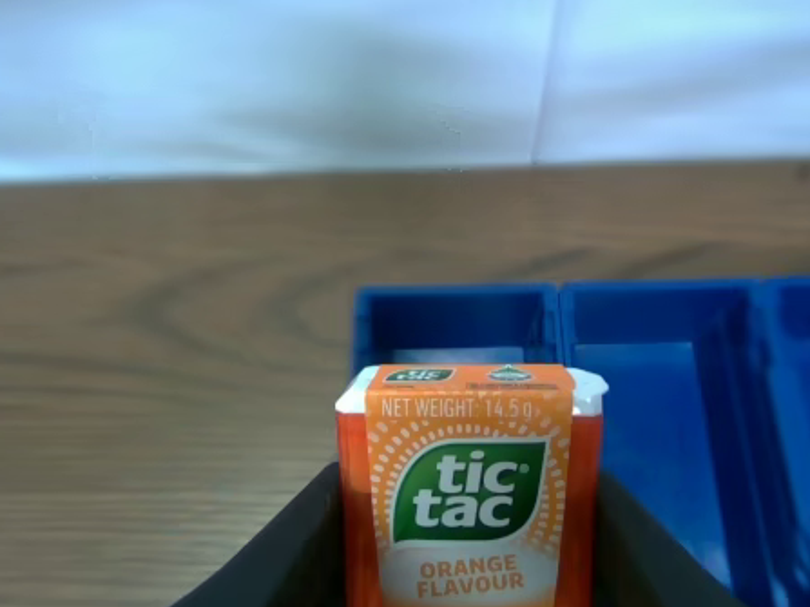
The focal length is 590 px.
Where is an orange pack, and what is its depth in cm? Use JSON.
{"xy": [472, 439], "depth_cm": 6.8}
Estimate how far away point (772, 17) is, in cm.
24.6
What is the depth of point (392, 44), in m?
0.26
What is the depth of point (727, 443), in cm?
30.0
